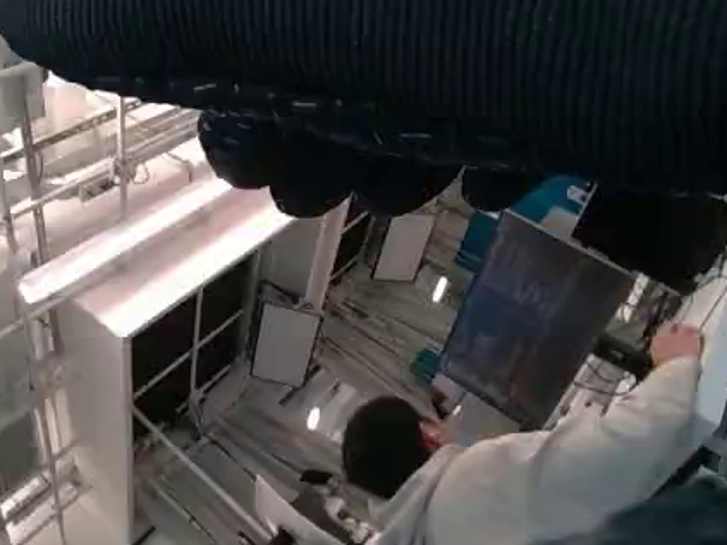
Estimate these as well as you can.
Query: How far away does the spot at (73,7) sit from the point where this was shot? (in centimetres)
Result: Approx. 7.4 cm
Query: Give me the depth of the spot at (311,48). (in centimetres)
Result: Approx. 6.5 cm
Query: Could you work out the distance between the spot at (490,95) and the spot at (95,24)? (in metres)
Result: Approx. 0.044 m
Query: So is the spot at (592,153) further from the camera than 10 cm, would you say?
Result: No
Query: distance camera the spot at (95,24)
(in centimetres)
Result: Approx. 7.4 cm
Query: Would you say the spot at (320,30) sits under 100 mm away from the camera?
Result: Yes
